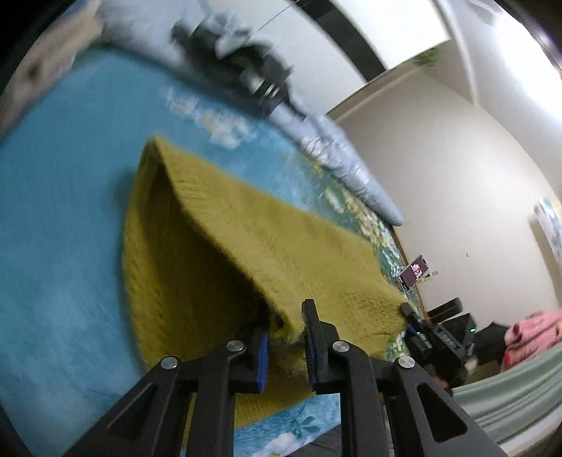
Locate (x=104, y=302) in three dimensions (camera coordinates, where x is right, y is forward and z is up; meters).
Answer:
(-0.134, 0.114, -0.041)

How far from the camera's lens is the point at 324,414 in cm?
21.2

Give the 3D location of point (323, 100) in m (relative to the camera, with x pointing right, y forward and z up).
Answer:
(0.365, 1.649, 1.366)

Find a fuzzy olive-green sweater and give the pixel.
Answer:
[224,239]

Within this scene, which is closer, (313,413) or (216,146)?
(313,413)

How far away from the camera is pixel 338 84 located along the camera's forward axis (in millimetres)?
1506

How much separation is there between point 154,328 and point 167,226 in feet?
0.270

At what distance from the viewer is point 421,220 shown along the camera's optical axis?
1975mm

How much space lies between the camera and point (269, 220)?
0.259 metres

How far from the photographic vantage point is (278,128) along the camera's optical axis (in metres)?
0.544

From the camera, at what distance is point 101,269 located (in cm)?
12.3

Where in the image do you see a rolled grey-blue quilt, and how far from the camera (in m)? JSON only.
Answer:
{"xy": [344, 164], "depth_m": 0.718}

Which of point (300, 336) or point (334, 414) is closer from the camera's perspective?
point (300, 336)

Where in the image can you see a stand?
(402, 284)

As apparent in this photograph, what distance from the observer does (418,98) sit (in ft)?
7.038

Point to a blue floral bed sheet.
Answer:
[63,197]

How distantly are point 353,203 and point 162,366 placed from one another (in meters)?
0.766

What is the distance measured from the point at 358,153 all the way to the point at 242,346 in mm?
3181

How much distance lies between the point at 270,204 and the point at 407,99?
11.412 feet

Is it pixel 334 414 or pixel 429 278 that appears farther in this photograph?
pixel 429 278

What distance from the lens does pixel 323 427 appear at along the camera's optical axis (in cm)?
19.8
